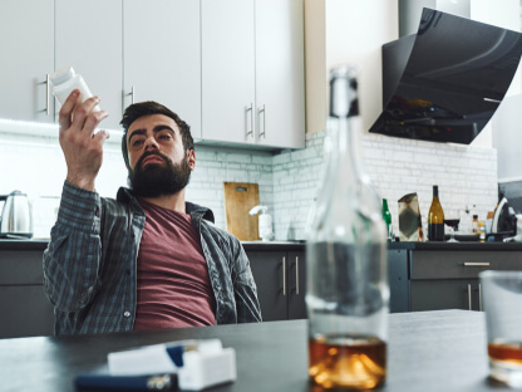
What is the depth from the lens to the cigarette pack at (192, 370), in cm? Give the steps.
Edges: (107, 366), (236, 362)
Actual span parallel to the image plane ≈ 12.5 cm
Span in pixels = √((236 − 107)² + (366 − 362)²) = 129 px
Focal length ≈ 620 px
Depth = focal length × actual span / span in pixels = 620 × 12.5 / 129 = 60.1 cm
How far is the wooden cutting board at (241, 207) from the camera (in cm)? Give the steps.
Edges: (240, 182), (244, 241)
Actual span parallel to the image plane ≈ 37.6 cm
Span in pixels = √((244 − 240)² + (241 − 182)²) = 59 px
Depth = focal length × actual span / span in pixels = 620 × 37.6 / 59 = 395.1 cm
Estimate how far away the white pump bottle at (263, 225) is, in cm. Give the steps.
Edges: (256, 205), (272, 240)
Actual span parallel to the image plane ≈ 23.9 cm
Span in pixels = √((272 − 256)² + (240 − 205)²) = 38 px
Depth = focal length × actual span / span in pixels = 620 × 23.9 / 38 = 389.9 cm
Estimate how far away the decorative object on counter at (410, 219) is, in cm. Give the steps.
Edges: (407, 193), (411, 241)
Actual span parallel to the image plane ≈ 28.6 cm
Span in pixels = √((411 − 407)² + (241 − 193)²) = 48 px
Depth = focal length × actual span / span in pixels = 620 × 28.6 / 48 = 369.4 cm
